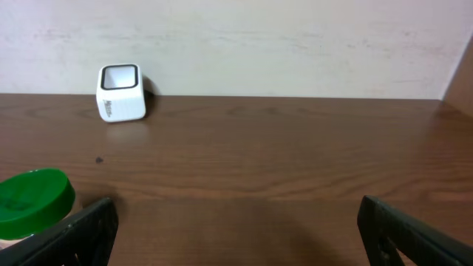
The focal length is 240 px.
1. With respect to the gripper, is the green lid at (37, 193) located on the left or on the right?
From what I can see, left.
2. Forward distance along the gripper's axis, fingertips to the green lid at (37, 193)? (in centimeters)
Approx. 9.5 cm.
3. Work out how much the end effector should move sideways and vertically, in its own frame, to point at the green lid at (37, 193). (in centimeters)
It's 17.5 cm left and 6.5 cm down.
